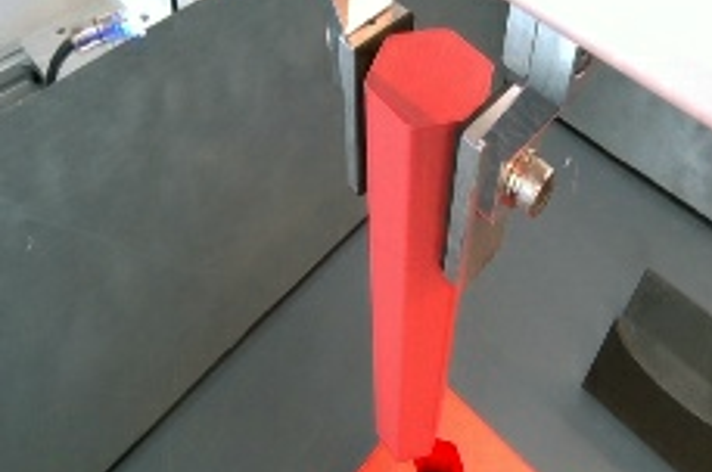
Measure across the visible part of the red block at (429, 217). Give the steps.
True span: about 15.1 cm
Opposite edges: (429, 32), (429, 448)
Span in the image = 448 - 32 = 416 px
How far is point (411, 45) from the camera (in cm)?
12.9
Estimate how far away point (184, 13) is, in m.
0.42
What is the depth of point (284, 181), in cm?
46.6
